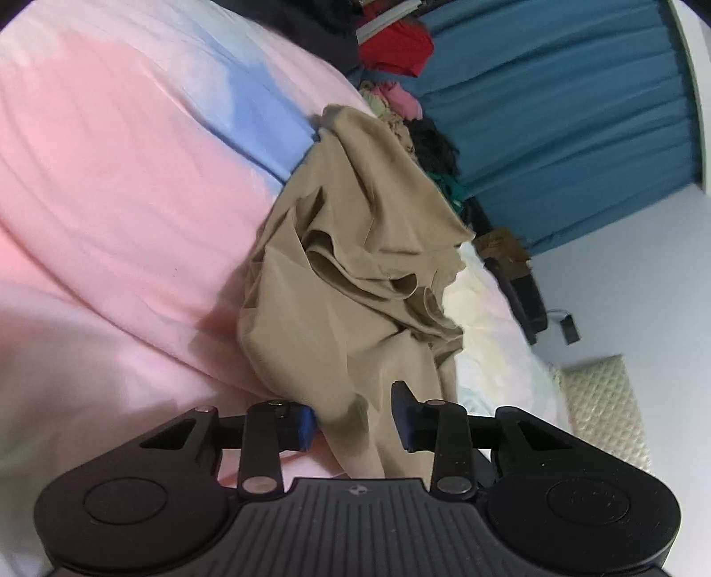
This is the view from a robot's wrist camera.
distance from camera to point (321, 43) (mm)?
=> 391 millimeters
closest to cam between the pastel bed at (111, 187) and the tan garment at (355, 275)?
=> the pastel bed
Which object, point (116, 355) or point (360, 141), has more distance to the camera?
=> point (360, 141)
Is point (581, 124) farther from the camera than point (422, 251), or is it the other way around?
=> point (581, 124)
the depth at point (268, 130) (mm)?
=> 242 millimeters
